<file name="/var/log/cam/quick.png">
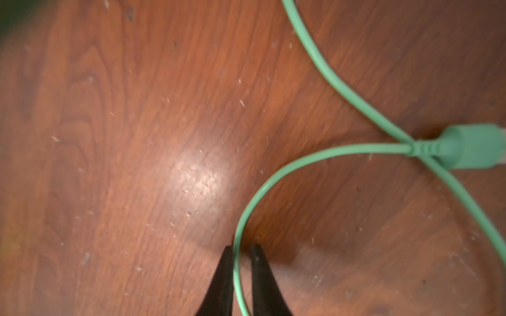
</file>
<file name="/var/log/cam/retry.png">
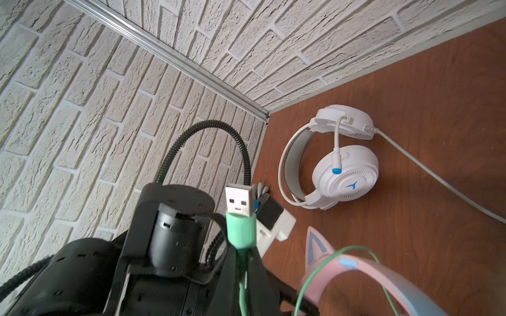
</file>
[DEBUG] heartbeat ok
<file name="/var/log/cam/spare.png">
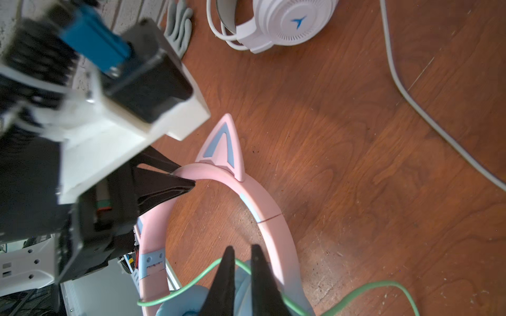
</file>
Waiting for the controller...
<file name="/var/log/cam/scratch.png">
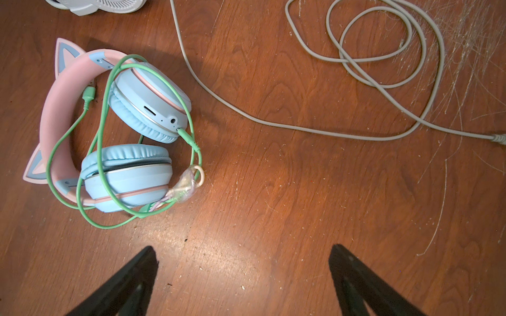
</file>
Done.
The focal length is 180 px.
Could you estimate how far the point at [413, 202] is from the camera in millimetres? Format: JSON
{"result_mm": 217}
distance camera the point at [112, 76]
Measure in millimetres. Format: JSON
{"result_mm": 166}
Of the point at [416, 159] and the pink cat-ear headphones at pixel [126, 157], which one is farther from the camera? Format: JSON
{"result": "point at [416, 159]"}
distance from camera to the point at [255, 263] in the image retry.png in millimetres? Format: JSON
{"result_mm": 76}
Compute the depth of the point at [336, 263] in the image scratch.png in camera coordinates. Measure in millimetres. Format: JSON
{"result_mm": 92}
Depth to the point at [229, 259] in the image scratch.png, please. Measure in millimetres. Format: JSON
{"result_mm": 225}
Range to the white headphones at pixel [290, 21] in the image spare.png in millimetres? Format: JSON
{"result_mm": 207}
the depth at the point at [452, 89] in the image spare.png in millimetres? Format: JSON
{"result_mm": 174}
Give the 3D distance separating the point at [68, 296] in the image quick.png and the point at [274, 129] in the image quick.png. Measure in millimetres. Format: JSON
{"result_mm": 188}
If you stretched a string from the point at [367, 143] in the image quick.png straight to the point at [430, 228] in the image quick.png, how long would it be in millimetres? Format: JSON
{"result_mm": 48}
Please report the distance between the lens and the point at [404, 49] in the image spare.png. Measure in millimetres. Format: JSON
{"result_mm": 195}
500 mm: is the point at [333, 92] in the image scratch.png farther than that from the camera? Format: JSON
{"result": false}
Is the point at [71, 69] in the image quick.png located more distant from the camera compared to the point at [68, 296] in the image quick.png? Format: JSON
{"result": false}
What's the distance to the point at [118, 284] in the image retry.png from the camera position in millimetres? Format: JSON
{"result_mm": 151}
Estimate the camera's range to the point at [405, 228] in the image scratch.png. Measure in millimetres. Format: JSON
{"result_mm": 216}
